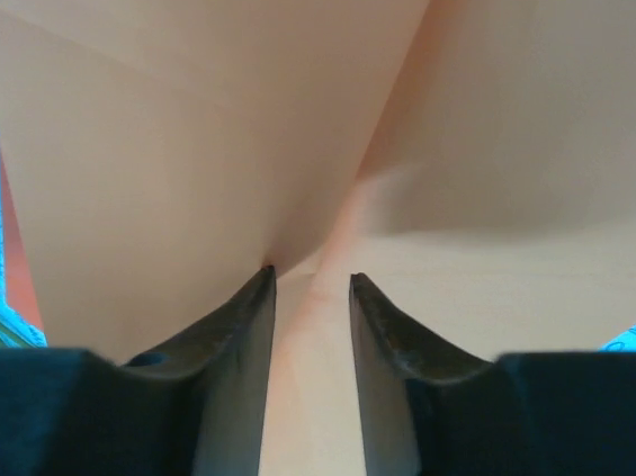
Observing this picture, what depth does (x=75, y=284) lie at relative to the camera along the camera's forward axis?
11.16 inches

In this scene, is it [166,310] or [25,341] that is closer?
[166,310]

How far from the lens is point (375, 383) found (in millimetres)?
94

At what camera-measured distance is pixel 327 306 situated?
19.3cm

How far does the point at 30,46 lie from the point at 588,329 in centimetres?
25.1

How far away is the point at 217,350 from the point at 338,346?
0.423 ft

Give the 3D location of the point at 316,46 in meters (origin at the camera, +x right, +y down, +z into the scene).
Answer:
(0.000, -0.060, 0.137)

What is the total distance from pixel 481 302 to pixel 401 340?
8.2cm

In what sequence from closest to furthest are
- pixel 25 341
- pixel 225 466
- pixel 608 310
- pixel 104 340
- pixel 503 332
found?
1. pixel 225 466
2. pixel 608 310
3. pixel 503 332
4. pixel 104 340
5. pixel 25 341

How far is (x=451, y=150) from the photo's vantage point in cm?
13.6

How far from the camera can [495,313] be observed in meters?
0.158

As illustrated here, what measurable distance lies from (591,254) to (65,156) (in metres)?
0.234

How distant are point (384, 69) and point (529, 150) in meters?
0.049

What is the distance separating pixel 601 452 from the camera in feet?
0.100

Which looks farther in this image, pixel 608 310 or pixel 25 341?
pixel 25 341

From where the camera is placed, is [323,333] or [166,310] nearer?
[323,333]

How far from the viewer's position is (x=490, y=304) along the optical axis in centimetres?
15.7

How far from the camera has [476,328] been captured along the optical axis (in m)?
0.165

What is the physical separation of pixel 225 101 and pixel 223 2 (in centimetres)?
3.4

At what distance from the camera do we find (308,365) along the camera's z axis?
0.219 m

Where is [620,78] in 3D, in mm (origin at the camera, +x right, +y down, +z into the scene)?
(76, -40, 109)

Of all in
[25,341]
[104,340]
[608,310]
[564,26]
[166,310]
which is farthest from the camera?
[25,341]

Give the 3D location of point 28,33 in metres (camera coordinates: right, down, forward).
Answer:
(-0.128, -0.090, 0.190)
